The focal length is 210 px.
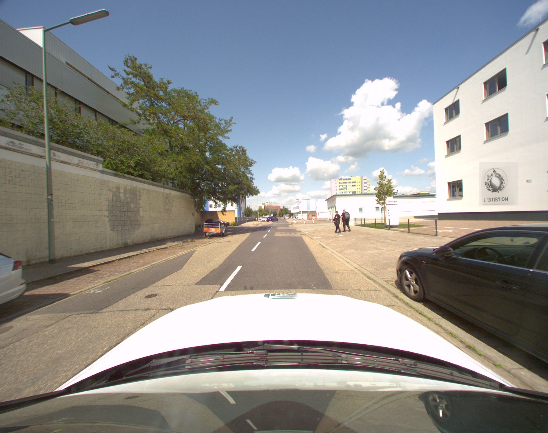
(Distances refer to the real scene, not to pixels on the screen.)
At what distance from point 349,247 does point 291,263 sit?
4.05 metres

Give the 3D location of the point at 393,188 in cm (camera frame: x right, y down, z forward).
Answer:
(1124, -258, 1992)

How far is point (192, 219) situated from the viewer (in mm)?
19658

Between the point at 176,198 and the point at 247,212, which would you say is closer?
the point at 176,198

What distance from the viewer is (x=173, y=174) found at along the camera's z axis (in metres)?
15.1

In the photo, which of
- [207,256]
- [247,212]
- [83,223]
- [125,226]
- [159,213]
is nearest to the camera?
[207,256]

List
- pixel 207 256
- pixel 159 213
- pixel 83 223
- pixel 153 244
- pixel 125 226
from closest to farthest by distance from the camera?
pixel 207 256 → pixel 83 223 → pixel 125 226 → pixel 153 244 → pixel 159 213

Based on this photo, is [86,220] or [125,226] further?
[125,226]

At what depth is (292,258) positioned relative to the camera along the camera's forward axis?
7472mm

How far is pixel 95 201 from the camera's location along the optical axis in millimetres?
9639

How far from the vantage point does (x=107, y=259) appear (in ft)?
27.6

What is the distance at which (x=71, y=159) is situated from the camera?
8.48 m

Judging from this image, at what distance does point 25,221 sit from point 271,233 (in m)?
15.1

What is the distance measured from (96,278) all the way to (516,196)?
85.1 feet

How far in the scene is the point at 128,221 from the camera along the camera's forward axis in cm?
1165

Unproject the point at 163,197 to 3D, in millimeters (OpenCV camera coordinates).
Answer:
(-8423, -1326, 15146)

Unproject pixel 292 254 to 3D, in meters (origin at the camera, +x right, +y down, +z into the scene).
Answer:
(0.57, 1.54, 8.24)

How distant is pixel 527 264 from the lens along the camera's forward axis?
2.01 metres

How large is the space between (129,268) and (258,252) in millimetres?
4629

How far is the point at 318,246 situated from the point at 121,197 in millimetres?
10977

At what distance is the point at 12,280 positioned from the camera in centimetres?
375

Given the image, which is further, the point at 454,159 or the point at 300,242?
the point at 454,159

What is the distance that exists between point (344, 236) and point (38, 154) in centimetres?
1542
